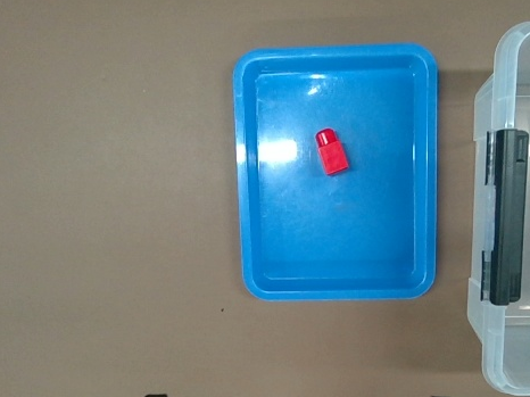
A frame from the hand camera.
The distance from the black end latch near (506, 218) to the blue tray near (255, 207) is 13 inches.
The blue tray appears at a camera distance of 24 inches.
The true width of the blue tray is 11 inches.
